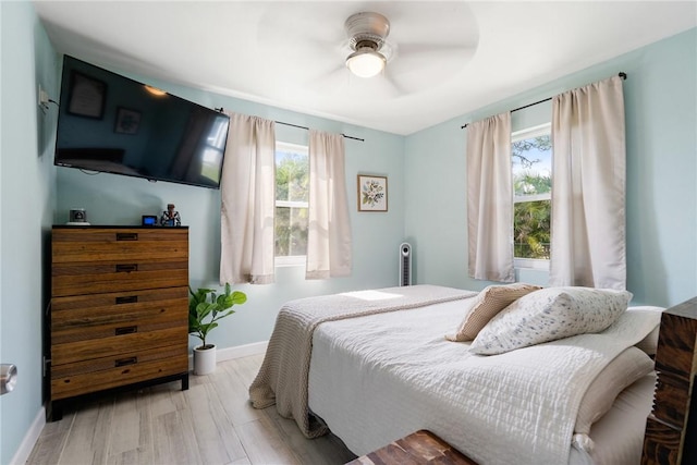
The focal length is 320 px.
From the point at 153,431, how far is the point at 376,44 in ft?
9.00

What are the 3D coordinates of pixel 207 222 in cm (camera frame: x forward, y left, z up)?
(293, 130, 9)

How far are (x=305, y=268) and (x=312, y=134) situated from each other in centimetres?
144

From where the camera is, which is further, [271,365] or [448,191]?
[448,191]

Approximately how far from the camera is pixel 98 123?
2.03 meters

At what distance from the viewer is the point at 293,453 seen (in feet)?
5.55

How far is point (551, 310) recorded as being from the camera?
114 cm

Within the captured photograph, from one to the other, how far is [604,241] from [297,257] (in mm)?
2668

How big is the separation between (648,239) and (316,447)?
2542 mm

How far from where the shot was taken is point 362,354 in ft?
4.73

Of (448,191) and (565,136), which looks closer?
(565,136)

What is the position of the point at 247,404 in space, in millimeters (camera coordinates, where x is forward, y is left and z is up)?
(2186, 692, -1182)

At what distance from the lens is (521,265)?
2.96 metres

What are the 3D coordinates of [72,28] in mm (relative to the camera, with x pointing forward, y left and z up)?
(2041, 1771, 1307)

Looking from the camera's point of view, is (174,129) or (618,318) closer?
(618,318)

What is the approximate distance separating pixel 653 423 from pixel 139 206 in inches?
123

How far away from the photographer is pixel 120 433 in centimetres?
185

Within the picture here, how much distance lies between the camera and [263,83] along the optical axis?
9.05 feet

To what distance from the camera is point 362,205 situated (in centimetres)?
384

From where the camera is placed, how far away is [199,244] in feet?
9.48

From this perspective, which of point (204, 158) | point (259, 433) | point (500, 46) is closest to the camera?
point (259, 433)

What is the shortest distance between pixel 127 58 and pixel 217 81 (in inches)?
24.7

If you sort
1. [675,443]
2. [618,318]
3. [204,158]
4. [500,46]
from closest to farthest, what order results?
[675,443]
[618,318]
[500,46]
[204,158]
